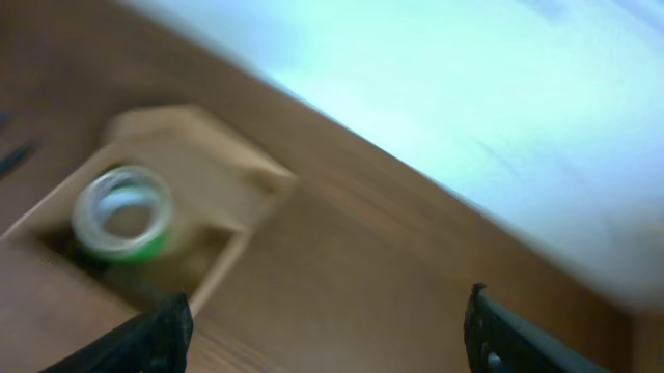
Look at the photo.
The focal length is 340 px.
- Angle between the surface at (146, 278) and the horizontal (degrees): 1
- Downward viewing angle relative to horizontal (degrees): 62
